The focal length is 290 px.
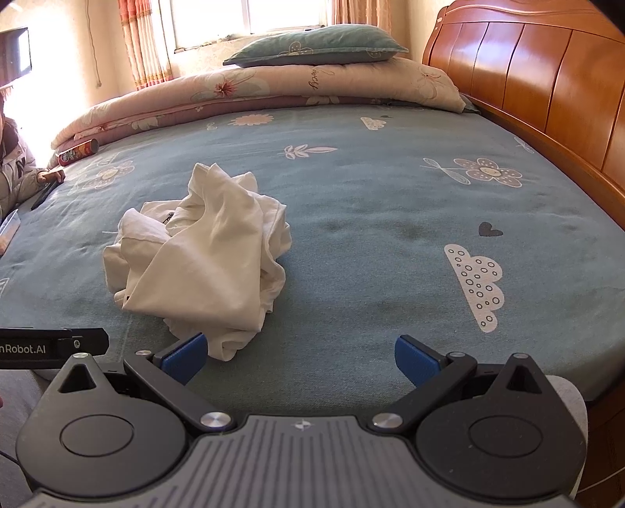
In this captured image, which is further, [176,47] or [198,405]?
[176,47]

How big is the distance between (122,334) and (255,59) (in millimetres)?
1130

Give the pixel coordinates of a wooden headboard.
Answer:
[547, 90]

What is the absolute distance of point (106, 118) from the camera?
3.125 feet

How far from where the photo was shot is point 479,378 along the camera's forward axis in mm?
75

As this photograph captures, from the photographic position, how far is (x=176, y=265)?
0.772 ft

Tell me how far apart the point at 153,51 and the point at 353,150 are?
2.553 meters

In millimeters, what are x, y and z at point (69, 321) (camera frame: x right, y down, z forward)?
(-319, 71, 298)

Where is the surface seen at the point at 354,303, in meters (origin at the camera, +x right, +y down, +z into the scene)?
(0.052, 0.035, 0.292)

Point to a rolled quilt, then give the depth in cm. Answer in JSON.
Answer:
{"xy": [274, 90], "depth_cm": 91.6}

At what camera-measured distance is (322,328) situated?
27.4 centimetres

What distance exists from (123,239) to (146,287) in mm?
60

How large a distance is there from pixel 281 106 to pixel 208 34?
6.454 ft

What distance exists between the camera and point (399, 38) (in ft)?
5.947

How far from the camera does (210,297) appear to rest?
0.229m

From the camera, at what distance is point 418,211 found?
40.2 cm

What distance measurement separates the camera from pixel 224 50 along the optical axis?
199.2cm

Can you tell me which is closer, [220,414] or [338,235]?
[220,414]

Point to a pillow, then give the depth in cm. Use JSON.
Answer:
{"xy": [316, 45], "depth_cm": 88.2}
